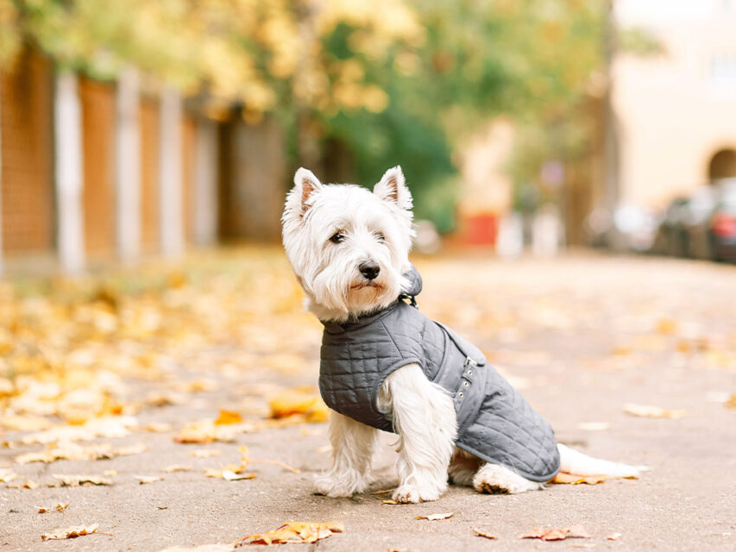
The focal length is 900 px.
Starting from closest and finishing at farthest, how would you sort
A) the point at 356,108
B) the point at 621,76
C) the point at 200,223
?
the point at 356,108
the point at 200,223
the point at 621,76

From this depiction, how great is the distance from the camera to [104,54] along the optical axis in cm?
1214

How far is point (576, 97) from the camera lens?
25.9m

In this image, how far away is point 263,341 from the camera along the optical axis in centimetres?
831

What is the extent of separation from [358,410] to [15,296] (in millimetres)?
8145

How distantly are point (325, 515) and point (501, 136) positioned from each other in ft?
162

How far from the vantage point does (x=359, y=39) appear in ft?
62.2

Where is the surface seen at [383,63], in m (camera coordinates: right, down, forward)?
(0.34, -4.73, 20.02)

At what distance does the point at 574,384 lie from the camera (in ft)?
20.4

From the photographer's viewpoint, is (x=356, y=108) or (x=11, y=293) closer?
(x=11, y=293)

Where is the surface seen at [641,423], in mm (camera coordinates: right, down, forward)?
(1478, 800, 4881)

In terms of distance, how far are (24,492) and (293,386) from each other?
2.76 m

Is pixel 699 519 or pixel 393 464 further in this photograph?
pixel 393 464

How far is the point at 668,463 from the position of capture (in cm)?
403

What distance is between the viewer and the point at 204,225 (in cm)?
2558

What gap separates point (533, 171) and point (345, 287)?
1630 inches

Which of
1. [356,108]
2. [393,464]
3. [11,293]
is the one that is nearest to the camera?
[393,464]

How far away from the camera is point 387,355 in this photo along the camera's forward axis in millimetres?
3348

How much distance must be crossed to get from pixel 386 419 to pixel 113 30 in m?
8.70

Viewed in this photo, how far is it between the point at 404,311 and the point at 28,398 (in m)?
2.86

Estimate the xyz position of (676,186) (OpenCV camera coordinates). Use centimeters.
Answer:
(1281, -371, 3759)

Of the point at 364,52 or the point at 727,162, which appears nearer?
the point at 364,52

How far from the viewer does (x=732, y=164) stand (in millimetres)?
38267
